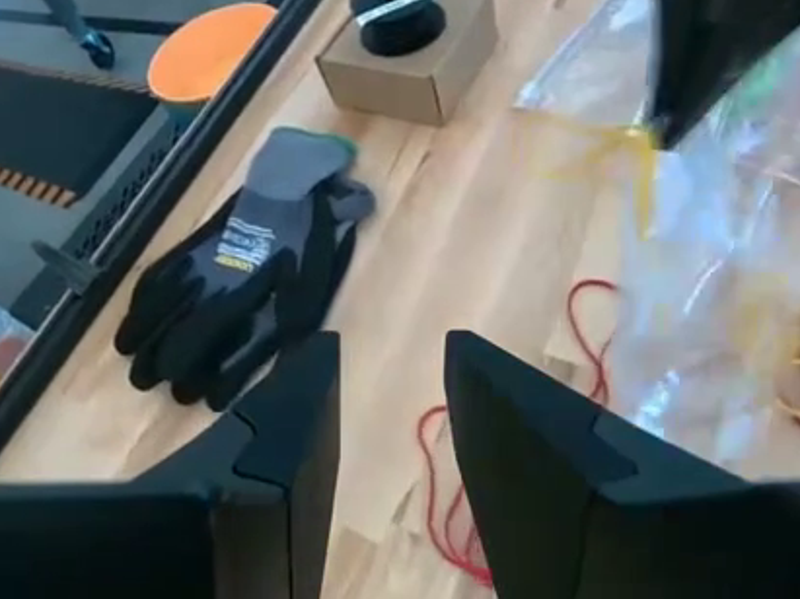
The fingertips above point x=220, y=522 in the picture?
Yes.
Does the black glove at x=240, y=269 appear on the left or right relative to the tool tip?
Easy: left.
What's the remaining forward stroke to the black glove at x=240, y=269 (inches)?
Close to 13 inches.
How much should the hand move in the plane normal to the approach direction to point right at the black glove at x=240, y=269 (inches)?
The gripper should go 3 inches to the left and 4 inches down.
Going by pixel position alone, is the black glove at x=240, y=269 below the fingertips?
No.
